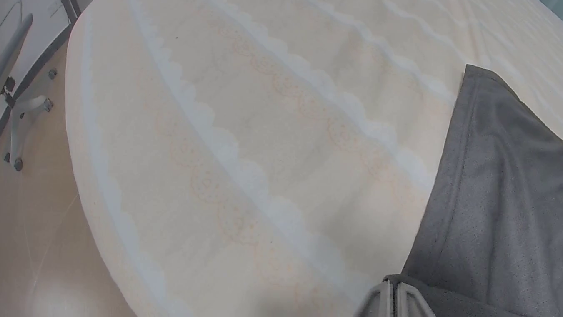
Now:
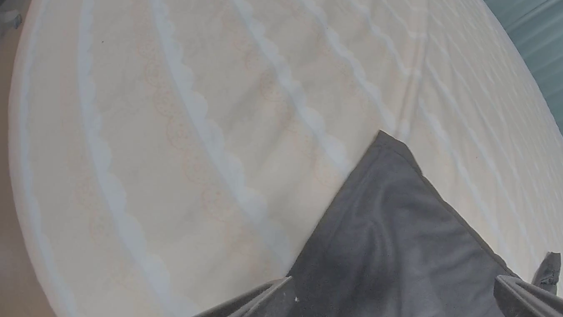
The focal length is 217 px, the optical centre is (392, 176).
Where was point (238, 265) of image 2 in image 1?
[379, 193]
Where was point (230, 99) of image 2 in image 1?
[328, 54]
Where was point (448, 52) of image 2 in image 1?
[487, 8]
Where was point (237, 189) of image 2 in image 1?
[360, 121]
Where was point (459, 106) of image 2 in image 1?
[517, 48]
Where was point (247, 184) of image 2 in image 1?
[368, 116]
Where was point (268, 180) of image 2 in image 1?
[387, 112]
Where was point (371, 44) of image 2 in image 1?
[424, 7]
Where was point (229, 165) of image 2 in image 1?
[346, 102]
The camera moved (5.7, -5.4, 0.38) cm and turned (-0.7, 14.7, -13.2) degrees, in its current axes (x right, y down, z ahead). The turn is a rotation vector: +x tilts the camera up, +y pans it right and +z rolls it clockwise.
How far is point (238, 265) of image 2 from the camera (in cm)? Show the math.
Match in image 1: (379, 193)
Lens distortion: too large to triangulate
Depth ≈ 11.4 cm
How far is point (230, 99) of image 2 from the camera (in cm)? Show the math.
Match in image 1: (328, 54)
Lens distortion: too large to triangulate
Depth ≈ 13.4 cm
